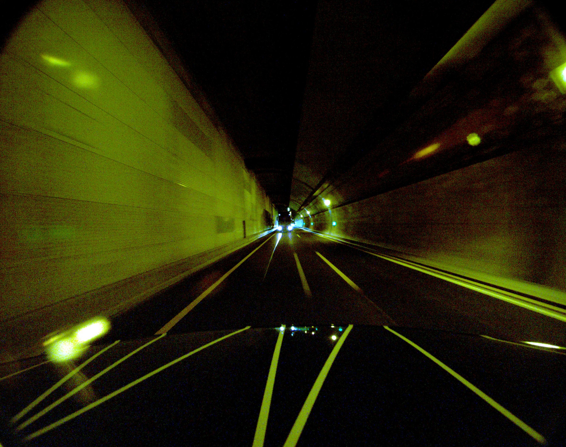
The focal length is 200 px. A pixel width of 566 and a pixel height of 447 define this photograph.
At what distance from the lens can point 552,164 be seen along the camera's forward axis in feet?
13.2

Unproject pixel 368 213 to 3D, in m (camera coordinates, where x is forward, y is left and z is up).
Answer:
(13.28, -5.67, 0.82)

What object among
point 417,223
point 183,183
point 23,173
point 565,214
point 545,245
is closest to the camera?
point 23,173

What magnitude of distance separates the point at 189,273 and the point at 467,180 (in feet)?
28.9

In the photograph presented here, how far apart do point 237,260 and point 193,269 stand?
2.89 meters

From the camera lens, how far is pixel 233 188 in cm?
1481

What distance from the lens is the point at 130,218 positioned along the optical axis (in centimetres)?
493

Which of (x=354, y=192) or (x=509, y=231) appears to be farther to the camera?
(x=354, y=192)

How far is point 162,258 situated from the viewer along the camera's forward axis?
6130 mm

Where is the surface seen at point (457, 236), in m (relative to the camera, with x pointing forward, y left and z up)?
(6.42, -5.59, -0.35)

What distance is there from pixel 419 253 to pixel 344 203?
1038 cm

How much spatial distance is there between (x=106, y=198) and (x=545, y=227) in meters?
9.45

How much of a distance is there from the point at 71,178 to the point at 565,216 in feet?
31.1

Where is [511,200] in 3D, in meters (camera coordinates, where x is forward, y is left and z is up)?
(4.86, -5.57, 0.61)

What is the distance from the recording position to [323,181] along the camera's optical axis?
57.4 feet

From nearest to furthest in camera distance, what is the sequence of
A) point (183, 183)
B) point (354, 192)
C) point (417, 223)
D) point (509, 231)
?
point (509, 231)
point (183, 183)
point (417, 223)
point (354, 192)

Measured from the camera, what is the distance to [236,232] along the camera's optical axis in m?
15.2

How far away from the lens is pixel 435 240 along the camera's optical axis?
7.34 m

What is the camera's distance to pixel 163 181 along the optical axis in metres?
6.33

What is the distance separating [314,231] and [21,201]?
1323 inches

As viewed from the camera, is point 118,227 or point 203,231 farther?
point 203,231

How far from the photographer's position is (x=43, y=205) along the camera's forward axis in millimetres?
3155

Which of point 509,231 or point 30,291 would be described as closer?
point 30,291
